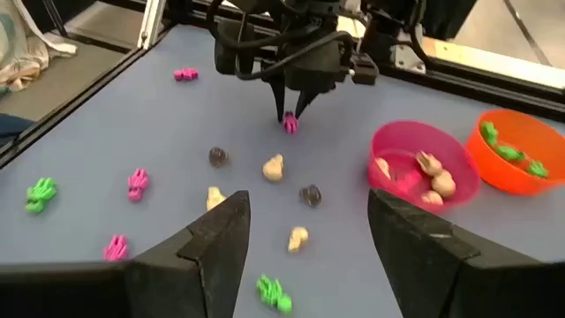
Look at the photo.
Would the orange cup survive a crop that discards everything to the right of the gripper?
no

Suppose the image were accidentally flipped horizontally. Would the orange cup then show up to the right or left of the pink trinket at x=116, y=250?
left

